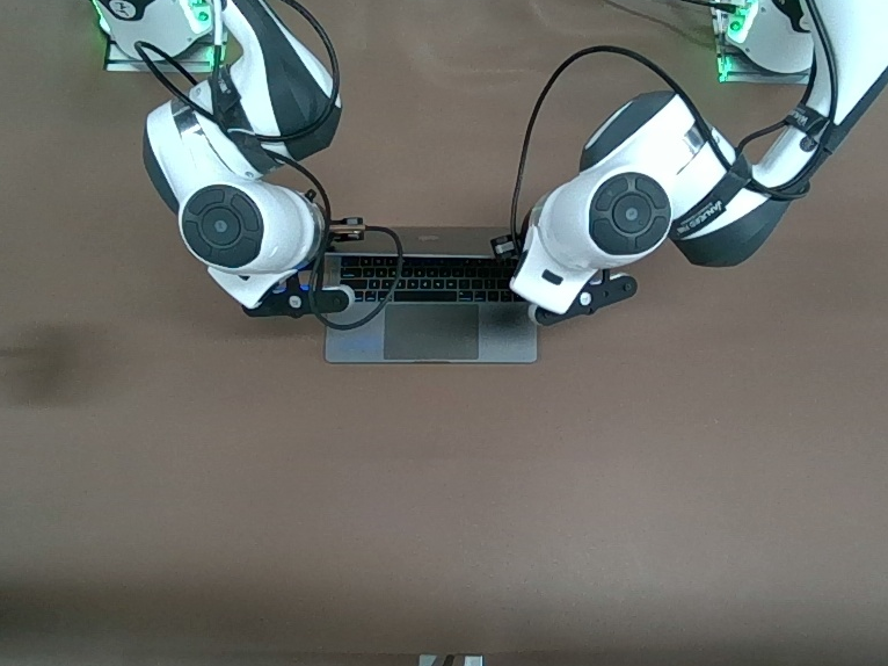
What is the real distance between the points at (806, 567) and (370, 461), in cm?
60.0
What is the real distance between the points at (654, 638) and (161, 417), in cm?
73.1
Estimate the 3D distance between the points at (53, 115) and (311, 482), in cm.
74.2
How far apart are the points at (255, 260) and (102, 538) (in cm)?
58.4
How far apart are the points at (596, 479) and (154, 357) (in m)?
0.654
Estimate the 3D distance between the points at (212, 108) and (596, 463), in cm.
67.8
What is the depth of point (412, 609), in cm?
98.7
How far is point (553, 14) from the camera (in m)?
1.259
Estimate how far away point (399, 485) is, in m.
1.036
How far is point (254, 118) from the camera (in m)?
0.645
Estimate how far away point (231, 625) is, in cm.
97.9
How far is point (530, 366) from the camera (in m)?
1.088
